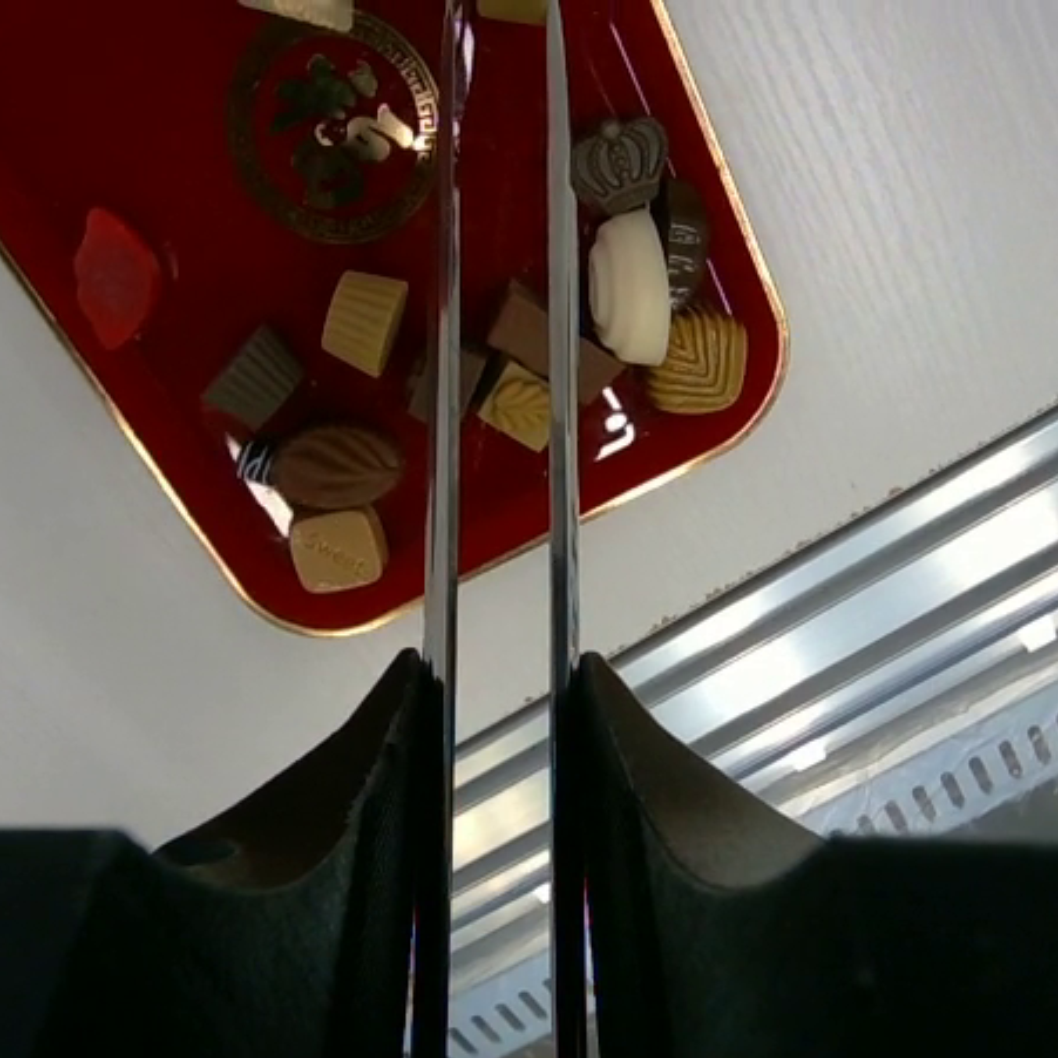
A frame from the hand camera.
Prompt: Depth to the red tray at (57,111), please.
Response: 225 mm

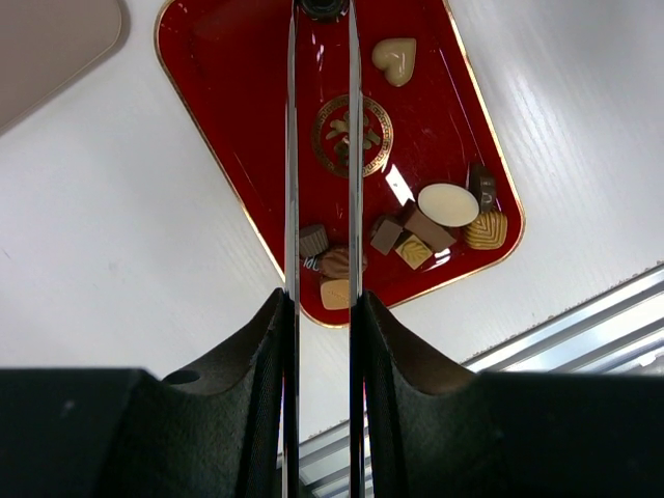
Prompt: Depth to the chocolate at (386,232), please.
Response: 274 mm

